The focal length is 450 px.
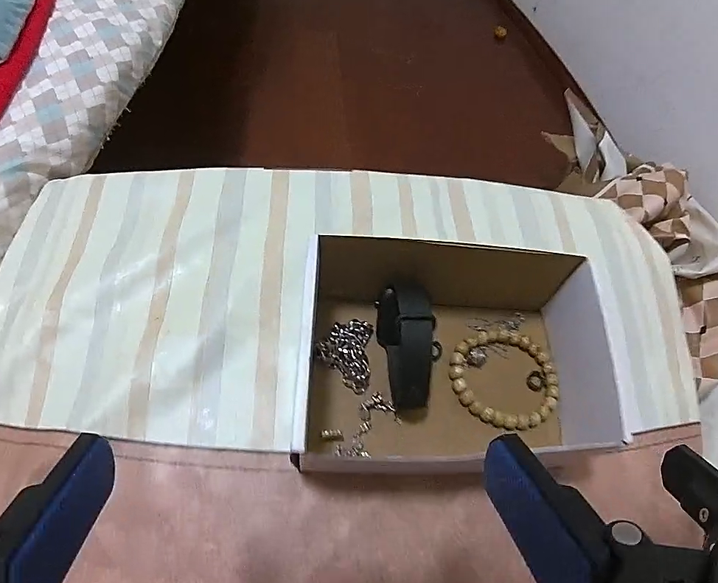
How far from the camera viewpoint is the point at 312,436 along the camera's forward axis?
25.5 centimetres

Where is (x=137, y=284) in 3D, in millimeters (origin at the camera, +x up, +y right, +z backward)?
(6, -155, -291)

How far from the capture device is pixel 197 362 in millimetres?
269

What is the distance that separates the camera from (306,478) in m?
0.243

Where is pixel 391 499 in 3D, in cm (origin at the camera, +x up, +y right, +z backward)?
(-12.0, 2.1, -24.3)

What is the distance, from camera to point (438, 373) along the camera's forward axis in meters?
0.284

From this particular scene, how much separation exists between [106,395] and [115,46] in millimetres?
453

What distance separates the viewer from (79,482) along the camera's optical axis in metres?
0.081

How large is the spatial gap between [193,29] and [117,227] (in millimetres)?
1303

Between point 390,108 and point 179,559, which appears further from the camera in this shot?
point 390,108

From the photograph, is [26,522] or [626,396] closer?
[26,522]

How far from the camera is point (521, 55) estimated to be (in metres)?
1.374

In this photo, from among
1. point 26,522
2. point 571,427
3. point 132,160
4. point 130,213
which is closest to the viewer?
point 26,522

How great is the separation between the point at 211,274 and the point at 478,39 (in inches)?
59.08

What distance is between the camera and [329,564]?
220 mm

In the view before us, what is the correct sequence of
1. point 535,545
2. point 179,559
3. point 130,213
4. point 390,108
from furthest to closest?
point 390,108, point 130,213, point 179,559, point 535,545

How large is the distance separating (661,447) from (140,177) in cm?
47.4

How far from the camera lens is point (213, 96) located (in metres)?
1.066

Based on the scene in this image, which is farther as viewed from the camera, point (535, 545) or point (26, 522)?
point (535, 545)

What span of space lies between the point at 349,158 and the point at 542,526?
3.209ft

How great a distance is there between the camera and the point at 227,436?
0.249m

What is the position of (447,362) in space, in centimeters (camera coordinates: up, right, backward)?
(-4.6, 5.8, -28.9)

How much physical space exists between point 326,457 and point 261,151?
2.957 ft
